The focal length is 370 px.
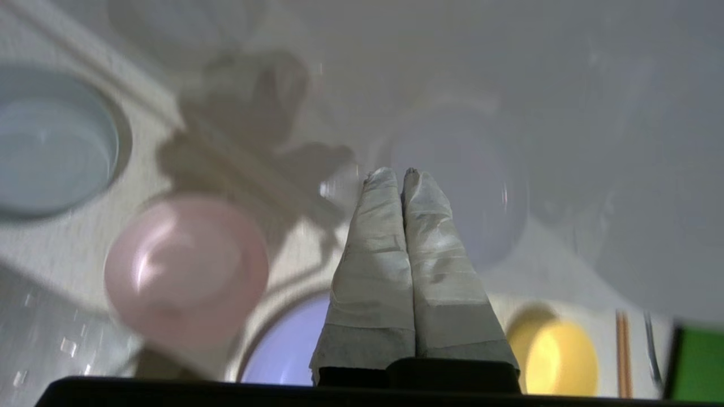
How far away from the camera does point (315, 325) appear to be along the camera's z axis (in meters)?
0.366

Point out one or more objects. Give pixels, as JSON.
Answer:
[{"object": "lilac plate", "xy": [283, 350]}, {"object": "blue-grey bowl", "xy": [50, 153]}, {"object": "yellow round dish", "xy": [559, 356]}, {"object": "pale pink bowl", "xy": [184, 269]}]
